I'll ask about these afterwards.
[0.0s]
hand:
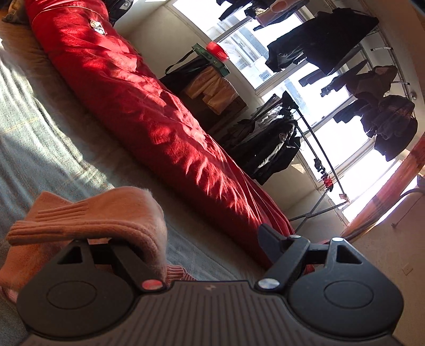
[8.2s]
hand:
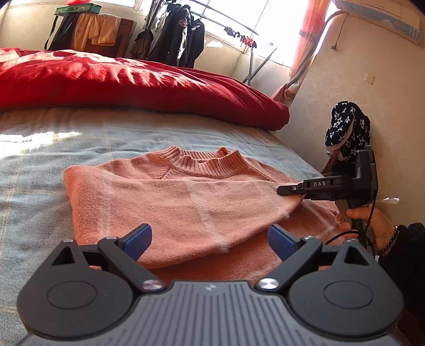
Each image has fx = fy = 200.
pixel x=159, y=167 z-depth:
0.3 m.
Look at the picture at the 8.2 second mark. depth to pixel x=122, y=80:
0.4 m.
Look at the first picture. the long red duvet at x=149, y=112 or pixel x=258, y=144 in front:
The long red duvet at x=149, y=112.
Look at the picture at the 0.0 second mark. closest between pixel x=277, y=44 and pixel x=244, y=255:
Pixel x=244, y=255.
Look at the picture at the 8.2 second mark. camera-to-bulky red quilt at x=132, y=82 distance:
0.4 m.
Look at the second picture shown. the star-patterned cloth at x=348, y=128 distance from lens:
1.0 m.
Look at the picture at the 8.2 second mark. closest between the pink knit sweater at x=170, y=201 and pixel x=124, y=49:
The pink knit sweater at x=170, y=201.
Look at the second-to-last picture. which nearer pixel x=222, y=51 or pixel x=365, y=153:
Pixel x=222, y=51.
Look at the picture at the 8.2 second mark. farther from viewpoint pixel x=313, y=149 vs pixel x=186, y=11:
Pixel x=313, y=149.
